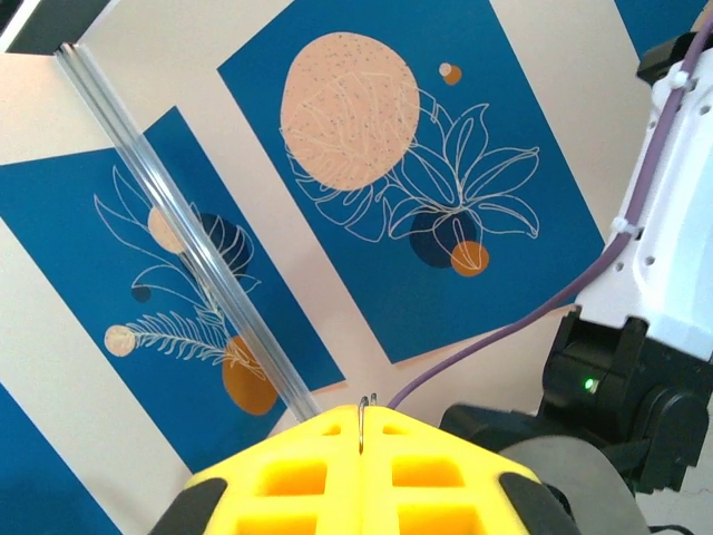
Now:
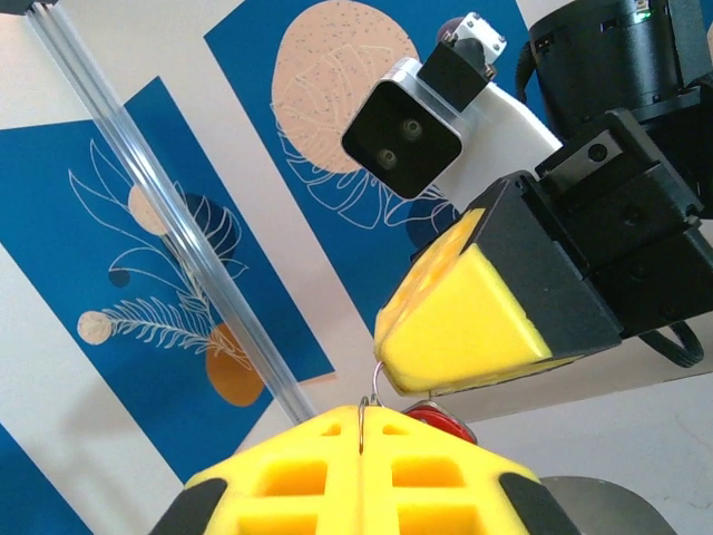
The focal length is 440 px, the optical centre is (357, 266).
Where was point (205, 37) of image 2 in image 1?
[218, 69]
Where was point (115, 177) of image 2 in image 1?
[136, 200]
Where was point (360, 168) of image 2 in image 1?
[364, 186]
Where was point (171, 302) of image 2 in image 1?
[188, 316]
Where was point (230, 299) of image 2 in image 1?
[244, 312]
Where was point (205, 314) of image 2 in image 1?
[221, 327]
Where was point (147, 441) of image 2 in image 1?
[170, 448]
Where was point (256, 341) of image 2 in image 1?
[270, 352]
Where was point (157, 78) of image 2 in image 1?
[174, 108]
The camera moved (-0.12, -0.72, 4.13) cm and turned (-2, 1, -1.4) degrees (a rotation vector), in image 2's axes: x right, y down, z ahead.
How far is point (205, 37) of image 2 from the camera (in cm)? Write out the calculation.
Same point in image 1: (218, 69)
Lens distortion: small
Corrected for the turn = (218, 69) rotated by (2, -1, 1.4) degrees = (212, 46)
Parallax in y = 46 - 37 = 9 px, too small to triangulate
Depth ~ 68.6 cm
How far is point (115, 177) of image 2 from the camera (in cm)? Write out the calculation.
Same point in image 1: (136, 200)
Lens distortion: small
Corrected for the turn = (136, 200) rotated by (2, -1, 1.4) degrees = (127, 178)
Parallax in x = 127 - 115 = 12 px
Pixels from centre = 127 - 357 = -230 px
Depth = (focal length * move right - pixels from centre * move ahead) / parallax = (440 * (-0.12) - (-230) * 4.13) / 12 = (-52.8 - (-949.9)) / 12 = 897.1 / 12 = 74.8 cm
